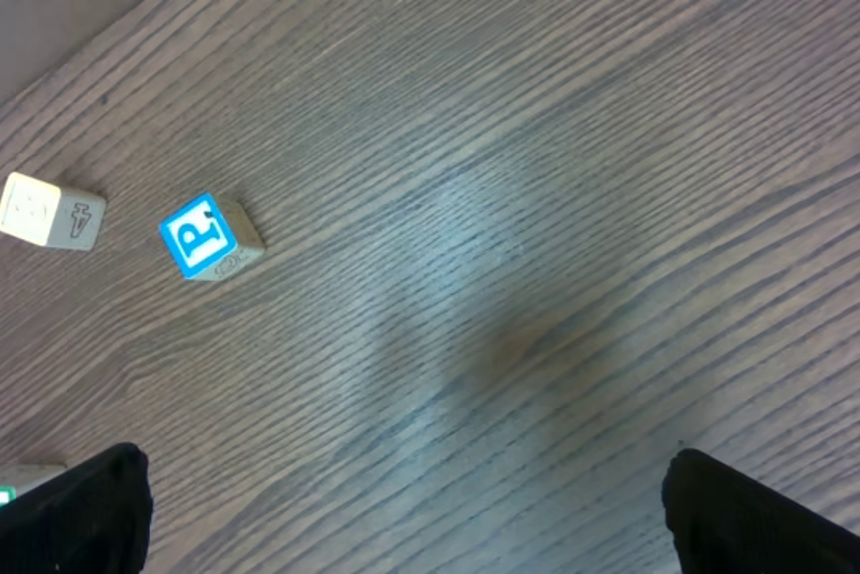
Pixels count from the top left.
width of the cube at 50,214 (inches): 1.1
